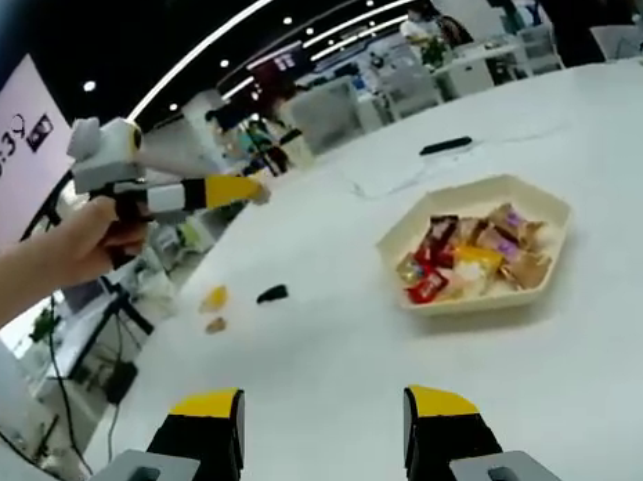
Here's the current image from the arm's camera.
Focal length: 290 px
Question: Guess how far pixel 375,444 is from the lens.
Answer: 16.9 cm.

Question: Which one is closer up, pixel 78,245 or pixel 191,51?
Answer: Pixel 78,245.

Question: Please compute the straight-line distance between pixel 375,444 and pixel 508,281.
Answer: 17.2 cm.

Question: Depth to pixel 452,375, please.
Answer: 18.6 cm.

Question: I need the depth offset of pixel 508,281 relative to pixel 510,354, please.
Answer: 4.4 cm.

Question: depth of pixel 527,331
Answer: 17.6 cm.

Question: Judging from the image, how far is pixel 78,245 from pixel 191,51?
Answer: 448.8 cm.

